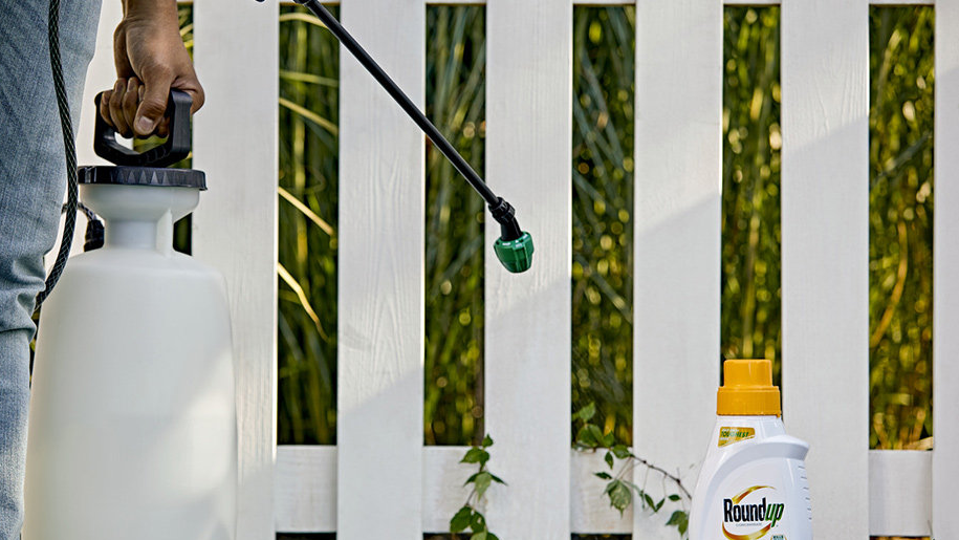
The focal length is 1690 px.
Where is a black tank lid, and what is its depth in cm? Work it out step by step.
Position in the image: (143, 176)
Opposite edges: (80, 174), (204, 178)
Size in pixels = sqrt((204 - 80)**2 + (178 - 174)**2) = 124 px
Actual size ~ 11.8 cm
Depth = focal length * actual size / size in pixels = 1690 * 11.8 / 124 = 160.8 cm
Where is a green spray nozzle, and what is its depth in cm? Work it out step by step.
Position in the image: (511, 238)
Opposite edges: (498, 198), (521, 272)
Size in pixels = sqrt((521 - 498)**2 + (272 - 198)**2) = 77 px
Actual size ~ 7.7 cm
Depth = focal length * actual size / size in pixels = 1690 * 7.7 / 77 = 169.0 cm
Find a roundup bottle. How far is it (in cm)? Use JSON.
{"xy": [750, 506], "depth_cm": 162.1}
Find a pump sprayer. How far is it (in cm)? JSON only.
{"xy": [134, 412], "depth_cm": 156.5}
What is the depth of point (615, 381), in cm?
220.2
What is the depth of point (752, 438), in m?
1.63
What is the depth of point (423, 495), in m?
1.86
